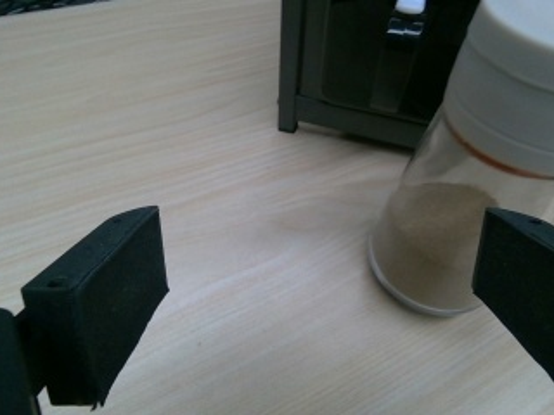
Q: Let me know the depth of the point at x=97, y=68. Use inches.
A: About 12.2 in
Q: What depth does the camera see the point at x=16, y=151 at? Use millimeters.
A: About 242 mm
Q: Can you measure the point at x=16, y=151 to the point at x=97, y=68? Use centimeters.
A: About 10.6 cm
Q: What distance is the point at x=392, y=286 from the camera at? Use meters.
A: About 0.176 m
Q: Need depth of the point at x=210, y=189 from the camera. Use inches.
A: About 8.8 in
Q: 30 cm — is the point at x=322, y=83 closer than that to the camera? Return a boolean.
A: True
